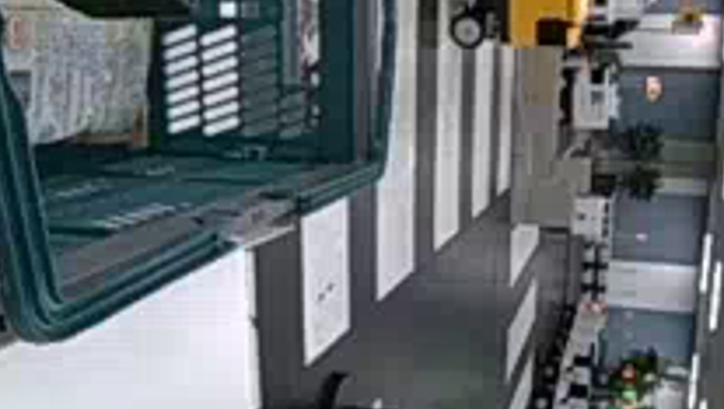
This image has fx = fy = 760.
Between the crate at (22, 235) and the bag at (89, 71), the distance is 21 cm.
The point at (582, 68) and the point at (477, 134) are 428 cm apart.
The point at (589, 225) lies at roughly 971 cm from the camera.
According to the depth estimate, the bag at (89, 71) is 40 cm from the camera.
